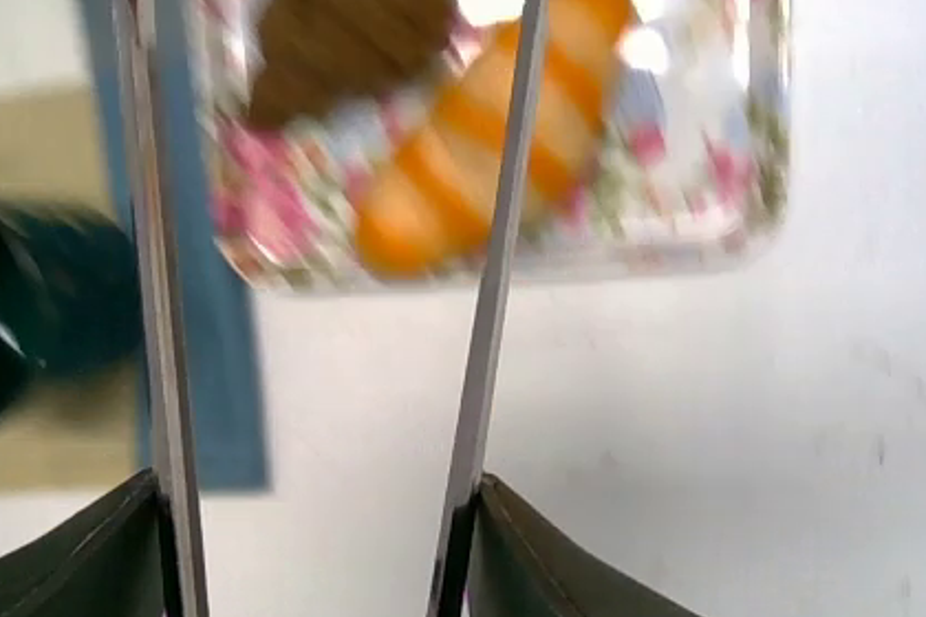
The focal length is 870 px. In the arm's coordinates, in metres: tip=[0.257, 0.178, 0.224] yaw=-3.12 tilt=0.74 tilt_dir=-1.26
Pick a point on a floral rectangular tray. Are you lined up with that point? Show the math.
Floral rectangular tray: at (686, 186)
Spot straight below the gripper: (470, 349)
Offset right in the image ≈ 0.077 m
Offset up in the image ≈ 0.064 m
Image right, in the arm's axes = (cos(yaw), sin(yaw)) = (cos(-3.12), sin(-3.12)) = (-1.000, -0.022)
Image up, in the arm's axes = (-sin(yaw), cos(yaw)) = (0.022, -1.000)
Move = offset right × image right + offset up × image up = 0.077 × (-1.000, -0.022) + 0.064 × (0.022, -1.000) = (-0.076, -0.066) m
Target = tip + move = (0.257, 0.178) + (-0.076, -0.066) = (0.181, 0.112) m
Length of the move = √((-0.076)² + (-0.066)²) = 0.101 m
Lined up (within 0.02 m)? 0.101 ≥ 0.02, so no
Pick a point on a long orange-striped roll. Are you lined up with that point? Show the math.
Long orange-striped roll: at (426, 208)
Spot straight below the gripper: (470, 349)
Offset right in the image ≈ -0.013 m
Offset up in the image ≈ 0.054 m
Image right, in the arm's axes = (cos(yaw), sin(yaw)) = (cos(-3.12), sin(-3.12)) = (-1.000, -0.022)
Image up, in the arm's axes = (-sin(yaw), cos(yaw)) = (0.022, -1.000)
Move = offset right × image right + offset up × image up = -0.013 × (-1.000, -0.022) + 0.054 × (0.022, -1.000) = (0.014, -0.054) m
Target = tip + move = (0.257, 0.178) + (0.014, -0.054) = (0.271, 0.124) m
Length of the move = √(0.014² + (-0.054)²) = 0.056 m
Lined up (within 0.02 m)? 0.056 ≥ 0.02, so no
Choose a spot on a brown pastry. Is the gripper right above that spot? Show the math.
Brown pastry: at (358, 20)
Spot straight below the gripper: (470, 349)
Offset right in the image ≈ -0.036 m
Offset up in the image ≈ 0.117 m
Image right, in the arm's axes = (cos(yaw), sin(yaw)) = (cos(-3.12), sin(-3.12)) = (-1.000, -0.022)
Image up, in the arm's axes = (-sin(yaw), cos(yaw)) = (0.022, -1.000)
Move = offset right × image right + offset up × image up = -0.036 × (-1.000, -0.022) + 0.117 × (0.022, -1.000) = (0.039, -0.116) m
Target = tip + move = (0.257, 0.178) + (0.039, -0.116) = (0.296, 0.062) m
Length of the move = √(0.039² + (-0.116)²) = 0.122 m
Lined up (within 0.02 m)? 0.122 ≥ 0.02, so no
